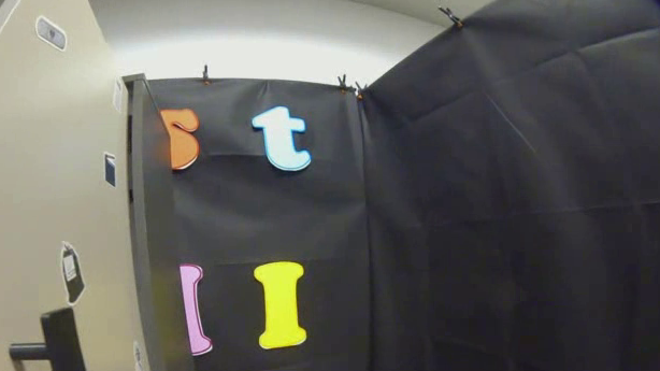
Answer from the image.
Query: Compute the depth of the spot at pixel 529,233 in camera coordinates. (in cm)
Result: 18
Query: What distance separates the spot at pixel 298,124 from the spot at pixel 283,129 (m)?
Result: 0.02
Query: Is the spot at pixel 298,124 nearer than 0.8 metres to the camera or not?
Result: Yes
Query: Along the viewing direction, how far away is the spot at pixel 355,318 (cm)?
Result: 29
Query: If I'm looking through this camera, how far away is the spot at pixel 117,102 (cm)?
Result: 11
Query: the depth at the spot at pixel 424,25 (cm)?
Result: 49
